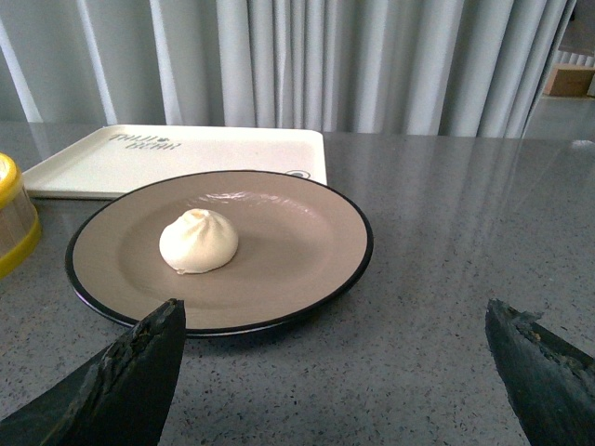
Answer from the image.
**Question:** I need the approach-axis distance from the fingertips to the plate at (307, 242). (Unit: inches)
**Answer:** 7.6

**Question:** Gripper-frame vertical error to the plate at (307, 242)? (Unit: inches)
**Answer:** down by 3.9

